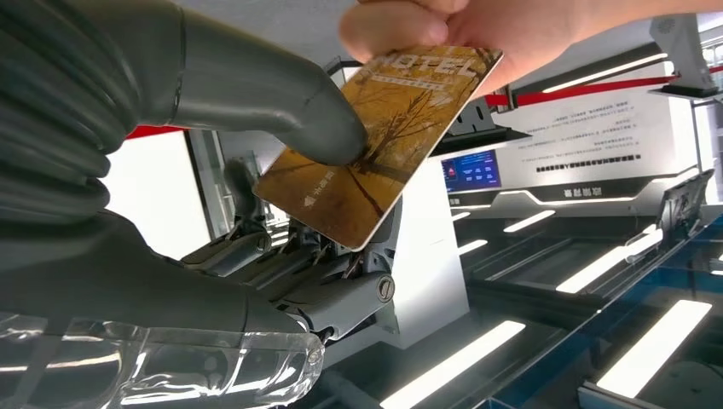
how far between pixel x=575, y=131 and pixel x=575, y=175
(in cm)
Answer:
Close to 71 centimetres.
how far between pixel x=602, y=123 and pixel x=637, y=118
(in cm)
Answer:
Close to 44 centimetres.
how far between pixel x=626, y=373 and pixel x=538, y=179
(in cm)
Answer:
Close to 453 centimetres.
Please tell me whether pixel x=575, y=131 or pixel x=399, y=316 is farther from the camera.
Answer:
My answer is pixel x=575, y=131.
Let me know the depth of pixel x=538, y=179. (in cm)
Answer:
I'd say 623 centimetres.
